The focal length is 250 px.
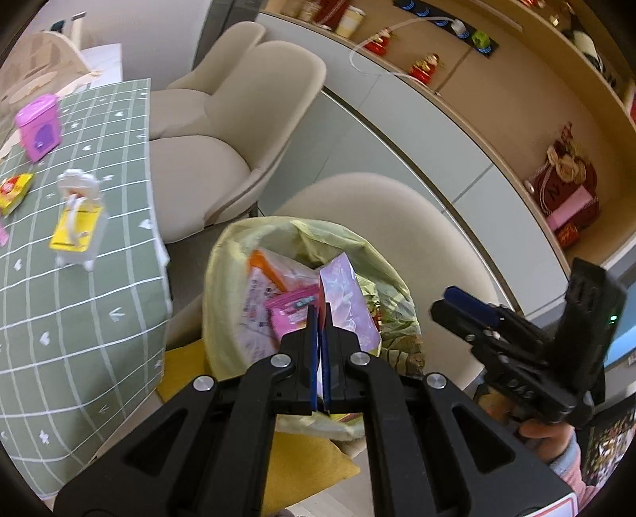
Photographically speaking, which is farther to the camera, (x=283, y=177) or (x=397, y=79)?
(x=283, y=177)

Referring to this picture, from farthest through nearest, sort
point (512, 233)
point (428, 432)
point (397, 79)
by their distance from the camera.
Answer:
point (397, 79) → point (512, 233) → point (428, 432)

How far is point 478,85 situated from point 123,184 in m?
1.030

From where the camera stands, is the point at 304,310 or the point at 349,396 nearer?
the point at 349,396

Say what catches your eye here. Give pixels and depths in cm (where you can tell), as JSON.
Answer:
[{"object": "clear lilac packet", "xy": [348, 298]}, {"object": "yellow packet", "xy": [14, 191]}, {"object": "pale yellow-green trash bag", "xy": [234, 254], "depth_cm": 18.5}, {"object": "green checked cloth", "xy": [79, 310]}, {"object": "pink box", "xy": [37, 127]}]

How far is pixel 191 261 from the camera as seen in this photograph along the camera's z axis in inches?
36.06

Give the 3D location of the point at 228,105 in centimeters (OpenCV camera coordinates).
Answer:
(-31.9, -54.5, 73.4)

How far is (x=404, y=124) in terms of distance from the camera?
59.7cm

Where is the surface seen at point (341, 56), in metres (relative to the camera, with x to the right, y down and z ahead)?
(0.087, -0.662, 0.615)

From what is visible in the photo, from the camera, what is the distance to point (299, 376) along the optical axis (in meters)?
0.075

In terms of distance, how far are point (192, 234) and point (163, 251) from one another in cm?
49.6

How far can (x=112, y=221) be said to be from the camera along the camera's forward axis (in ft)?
0.670

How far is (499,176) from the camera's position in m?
0.461

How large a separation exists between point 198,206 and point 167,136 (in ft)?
1.333

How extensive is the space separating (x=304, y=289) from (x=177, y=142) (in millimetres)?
859

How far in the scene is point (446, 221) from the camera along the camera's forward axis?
0.274 metres

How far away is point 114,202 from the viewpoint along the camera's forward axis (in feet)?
0.703

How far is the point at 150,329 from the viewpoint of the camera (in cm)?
19.0
